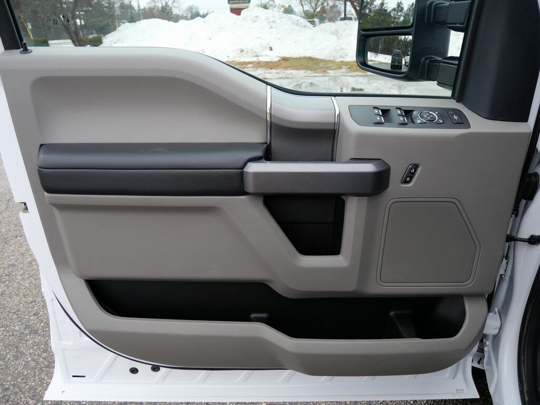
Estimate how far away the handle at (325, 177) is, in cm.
67.2
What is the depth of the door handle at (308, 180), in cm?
67.2
